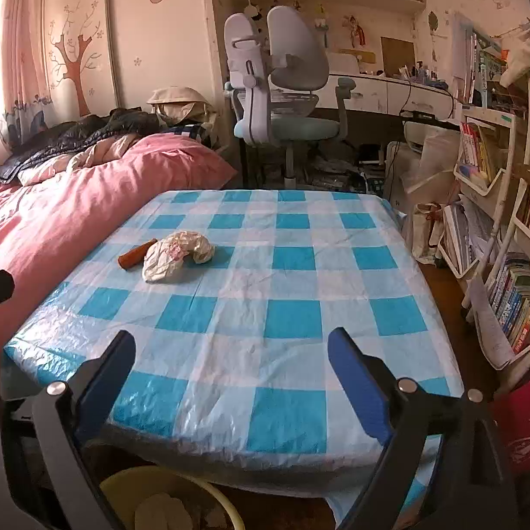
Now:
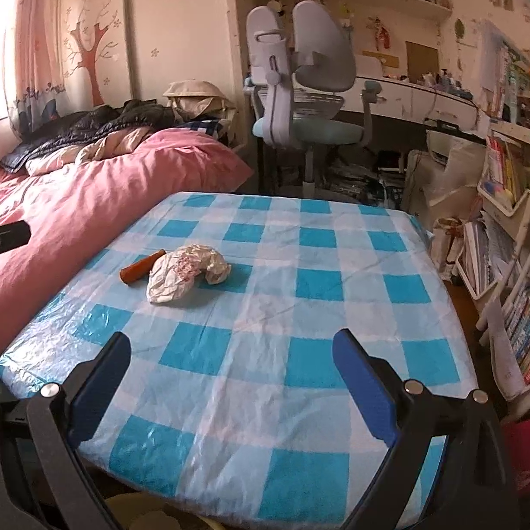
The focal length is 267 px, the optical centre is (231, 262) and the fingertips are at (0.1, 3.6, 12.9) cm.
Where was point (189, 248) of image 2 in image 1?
[178, 234]
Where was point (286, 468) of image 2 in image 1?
[269, 403]
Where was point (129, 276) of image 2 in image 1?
[127, 262]
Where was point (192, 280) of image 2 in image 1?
[181, 259]
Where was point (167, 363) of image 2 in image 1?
[162, 327]
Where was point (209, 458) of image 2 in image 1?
[200, 400]
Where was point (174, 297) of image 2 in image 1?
[167, 275]
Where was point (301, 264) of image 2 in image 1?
[277, 243]
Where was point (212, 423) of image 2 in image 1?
[203, 370]
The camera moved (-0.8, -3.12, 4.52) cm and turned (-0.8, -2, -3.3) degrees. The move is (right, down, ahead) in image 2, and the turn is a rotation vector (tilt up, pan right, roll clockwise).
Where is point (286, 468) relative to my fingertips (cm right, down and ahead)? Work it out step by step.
Match in image 1: (269, 403)
Lens distortion: too large to triangulate
Estimated depth ~ 13.7 cm
Right of the camera ~ 3.7 cm
Down from the camera ~ 13.8 cm
Offset = (right, down, depth) - fingertips = (3.7, 13.8, 13.7) - (0.1, 3.6, 12.9) = (3.6, 10.2, 0.8) cm
Between the fingers? no
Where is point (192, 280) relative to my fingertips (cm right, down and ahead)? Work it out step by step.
Match in image 1: (181, 259)
Lens distortion: small
Corrected for the turn = (181, 259) rotated by (0.8, 2, 3.3) degrees = (191, 253)
Shift in y = 253 - 280 = -27 px
Pixels from centre = 253 - 262 = -9 px
Depth = (focal length * move down - pixels from centre * move ahead) / shift = (267 * (-3.12) - (-9) * 4.52) / (-27) = (-833.04 - (-40.68)) / (-27) = -792.36 / (-27) = 29.3 cm
Right of the camera = (x - centre x) * depth / focal length = (192 - 231) * 29.3 / 267 = -4.3 cm
Down from the camera = (y - centre y) * depth / focal length = (280 - 262) * 29.3 / 267 = 2.0 cm
Offset = (right, down, depth) - fingertips = (-4.3, 2.0, 29.3) - (0.1, 3.6, 12.9) = (-4.4, -1.6, 16.4) cm
Between the fingers? no
